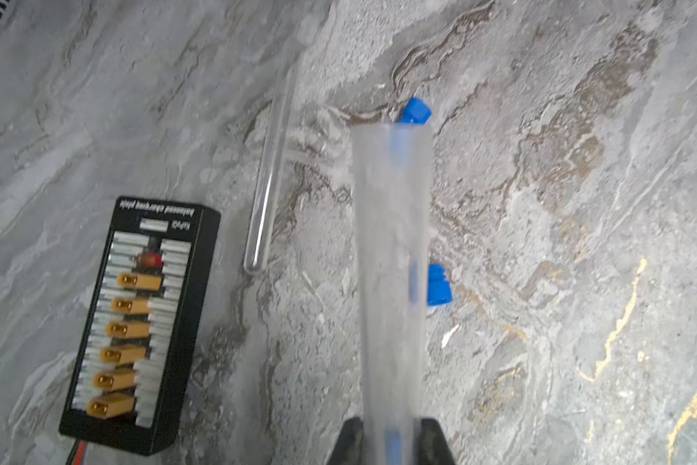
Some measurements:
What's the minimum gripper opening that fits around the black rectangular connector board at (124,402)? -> 6.9 centimetres
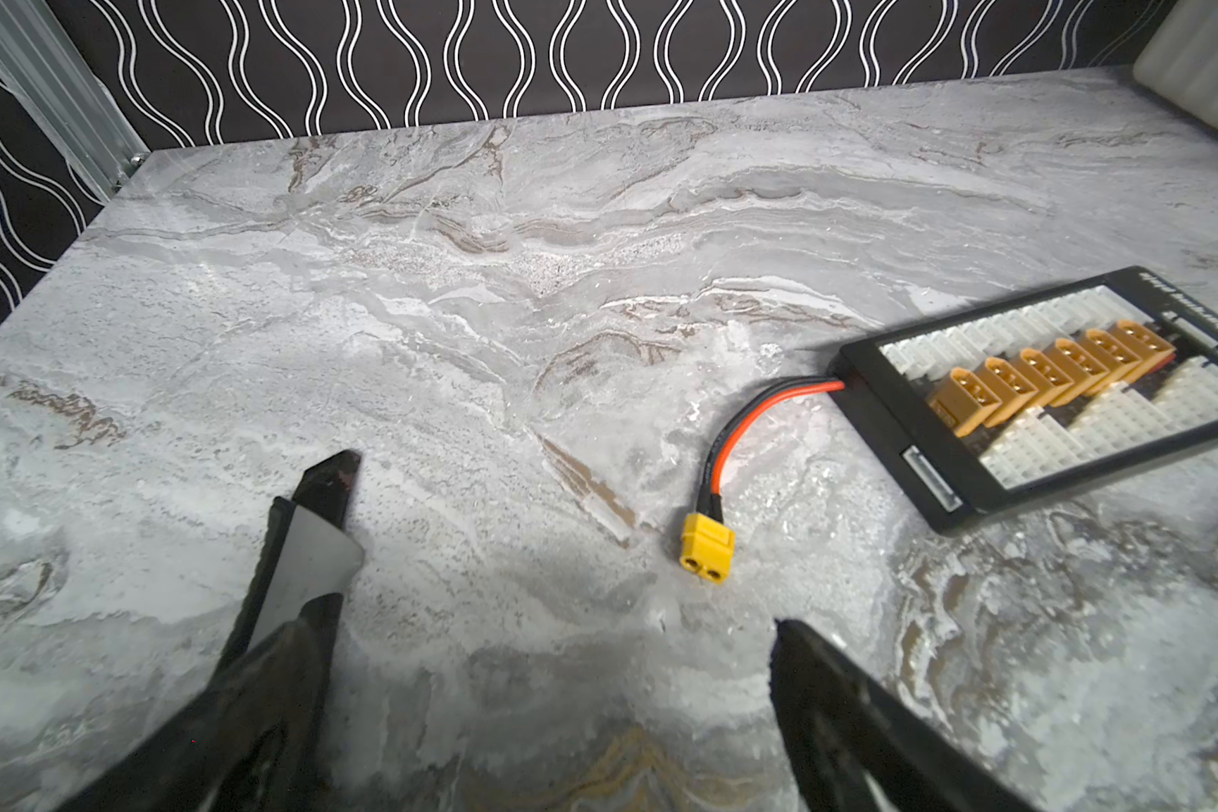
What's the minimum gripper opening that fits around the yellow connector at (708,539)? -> 1.6 centimetres
